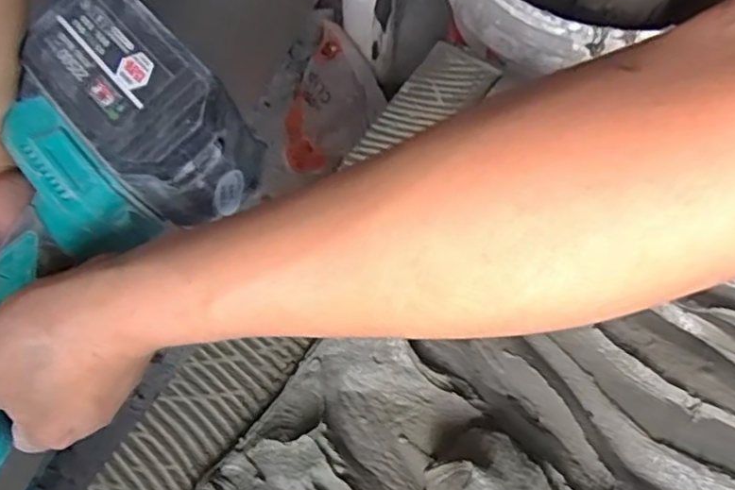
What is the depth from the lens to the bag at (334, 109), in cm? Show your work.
Edge pixels: (352, 40), (297, 175)
Actual span parallel to the image plane ~ 21.5 cm
Apparent span = sqrt((352 - 297)**2 + (175 - 40)**2) = 146 px
Focal length ~ 630 px
Distance = focal length * actual span / apparent span = 630 * 21.5 / 146 = 92.8 cm
